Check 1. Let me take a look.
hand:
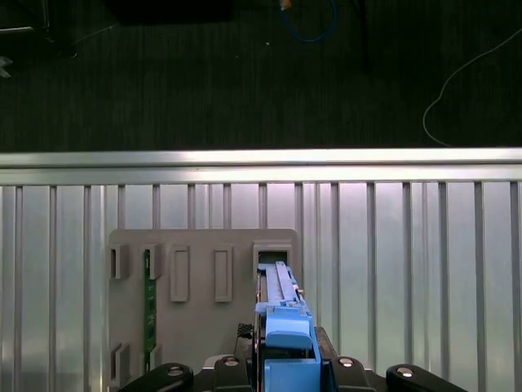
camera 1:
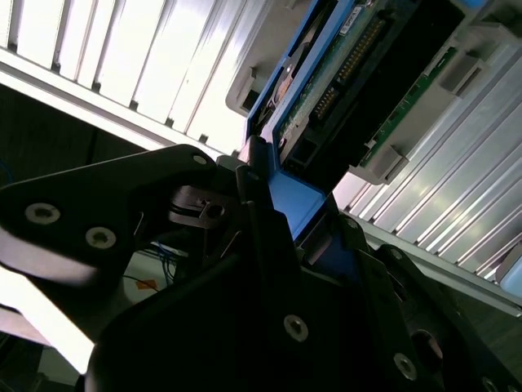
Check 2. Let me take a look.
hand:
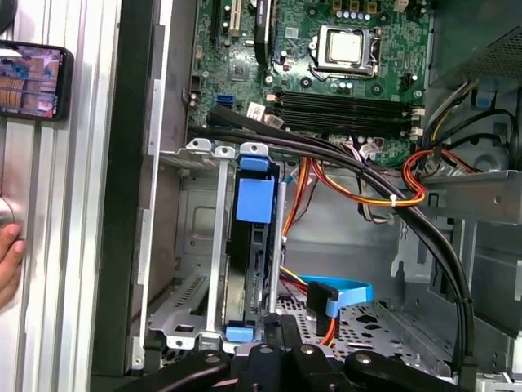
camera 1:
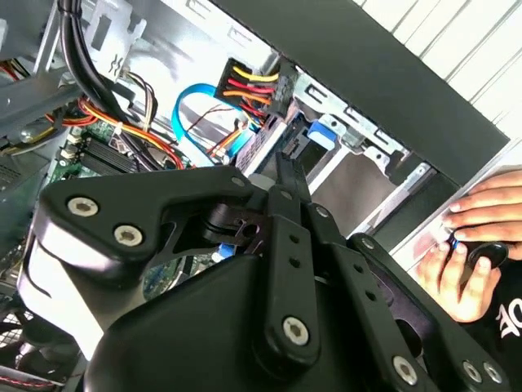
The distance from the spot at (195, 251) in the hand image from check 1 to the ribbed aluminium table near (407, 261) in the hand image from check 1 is 23 cm.
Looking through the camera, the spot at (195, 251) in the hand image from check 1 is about 34 cm away.
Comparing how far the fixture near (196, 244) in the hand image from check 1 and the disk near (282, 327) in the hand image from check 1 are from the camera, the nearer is the disk.
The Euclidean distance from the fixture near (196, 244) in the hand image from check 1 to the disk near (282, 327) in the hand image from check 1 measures 23 cm.
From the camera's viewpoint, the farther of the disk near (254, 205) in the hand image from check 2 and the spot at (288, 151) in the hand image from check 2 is the spot at (288, 151) in the hand image from check 2.
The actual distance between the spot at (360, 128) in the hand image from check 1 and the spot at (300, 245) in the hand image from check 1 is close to 91 cm.
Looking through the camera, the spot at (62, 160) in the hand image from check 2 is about 36 cm away.
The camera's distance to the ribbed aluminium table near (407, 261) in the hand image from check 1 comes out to 36 cm.
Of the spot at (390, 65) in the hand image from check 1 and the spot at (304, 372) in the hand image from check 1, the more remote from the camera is the spot at (390, 65) in the hand image from check 1.
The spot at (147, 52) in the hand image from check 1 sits 116 cm from the camera.
